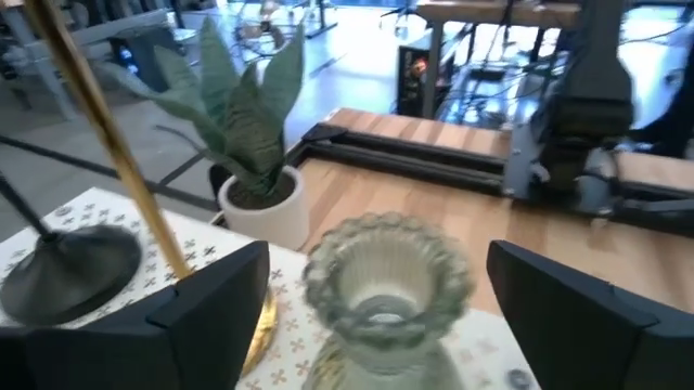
Query: Side offset from my fingertips to the black holder located at x=80, y=265? Measure in inches.
Result: left 6.1 inches
Query: to reach the gold holder located at x=66, y=61 the gripper should move how much each direction in its frame
Measure in inches.
Result: left 3.3 inches; up 2.3 inches; forward 0.0 inches
